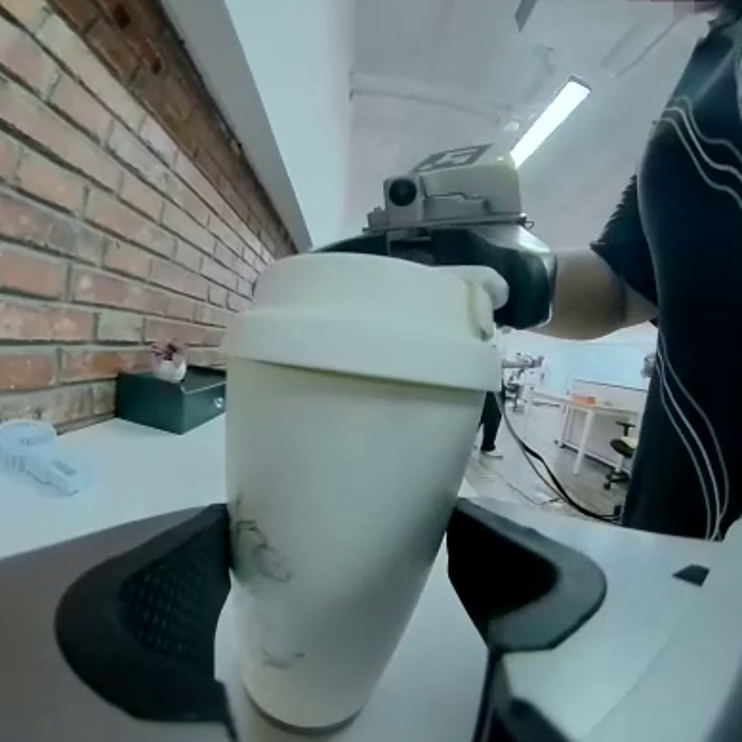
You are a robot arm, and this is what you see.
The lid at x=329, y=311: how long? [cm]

about 5.8 cm

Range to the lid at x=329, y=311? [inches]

about 2.2 in

